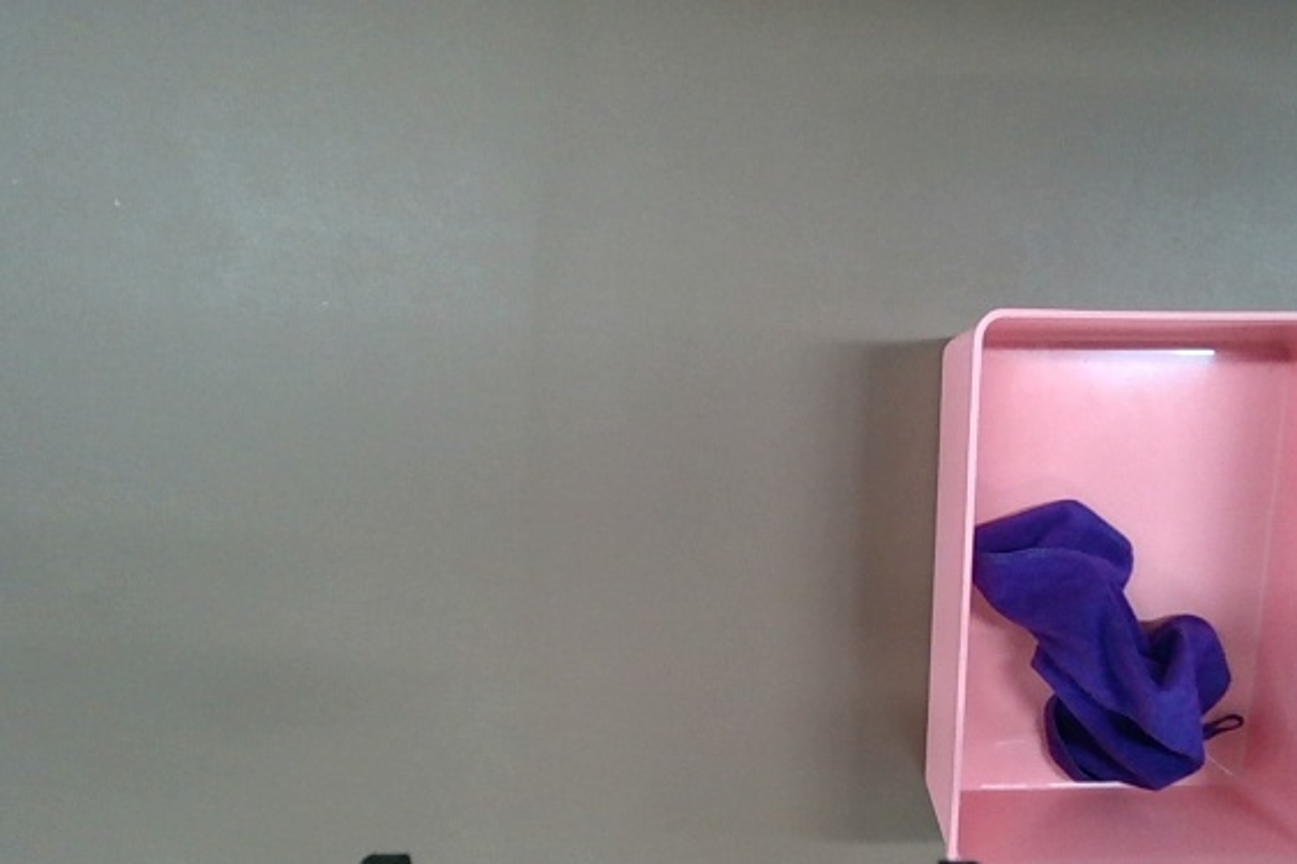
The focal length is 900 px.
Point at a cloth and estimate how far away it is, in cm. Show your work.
Location: (1109, 643)
Edges: (1048, 504), (1172, 782)
Size in pixels = sqrt((1172 - 1048)^2 + (782 - 504)^2) = 304 px
True size ≈ 19.4 cm
Depth = focal length * true size / size in pixels = 900 * 19.4 / 304 = 57.4 cm
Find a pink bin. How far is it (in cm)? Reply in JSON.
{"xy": [947, 669], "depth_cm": 52.8}
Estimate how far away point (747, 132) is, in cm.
52.0
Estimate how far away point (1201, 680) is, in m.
0.563
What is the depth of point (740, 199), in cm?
52.7
